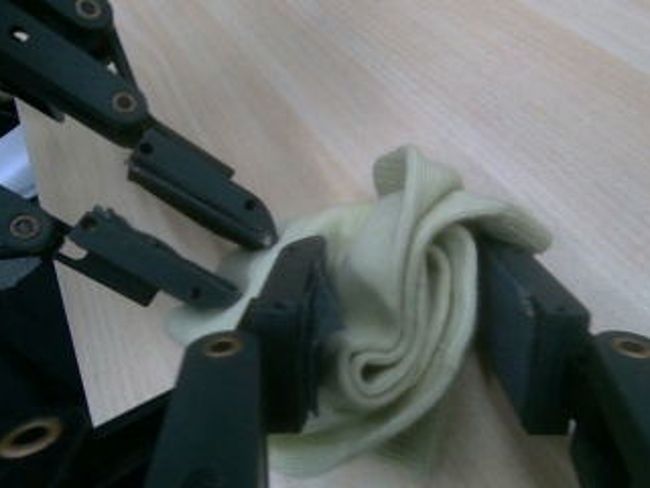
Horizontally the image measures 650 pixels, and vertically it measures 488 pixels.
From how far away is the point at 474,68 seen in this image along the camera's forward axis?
0.138 metres

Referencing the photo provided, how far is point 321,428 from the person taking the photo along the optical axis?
84 mm

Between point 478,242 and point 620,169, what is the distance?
51mm

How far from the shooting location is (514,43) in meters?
0.136

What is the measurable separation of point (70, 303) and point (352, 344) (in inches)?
5.23

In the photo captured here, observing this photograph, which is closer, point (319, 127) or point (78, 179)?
point (319, 127)

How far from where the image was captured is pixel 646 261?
0.319 feet

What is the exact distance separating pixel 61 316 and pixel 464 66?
0.278m

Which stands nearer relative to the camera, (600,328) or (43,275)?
(600,328)

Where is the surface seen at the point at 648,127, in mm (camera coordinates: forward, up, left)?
(109, 31, -85)

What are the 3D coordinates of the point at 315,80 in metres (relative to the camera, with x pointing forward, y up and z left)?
(0.164, 0.060, 0.003)

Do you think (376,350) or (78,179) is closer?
(376,350)

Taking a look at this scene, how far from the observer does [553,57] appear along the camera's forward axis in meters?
0.128

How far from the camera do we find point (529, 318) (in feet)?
0.218

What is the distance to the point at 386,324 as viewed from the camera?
8.0cm

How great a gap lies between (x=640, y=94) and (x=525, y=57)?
0.114 ft

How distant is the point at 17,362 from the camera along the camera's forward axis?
284 mm

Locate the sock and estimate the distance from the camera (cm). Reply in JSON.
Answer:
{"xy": [407, 295], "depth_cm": 7.9}
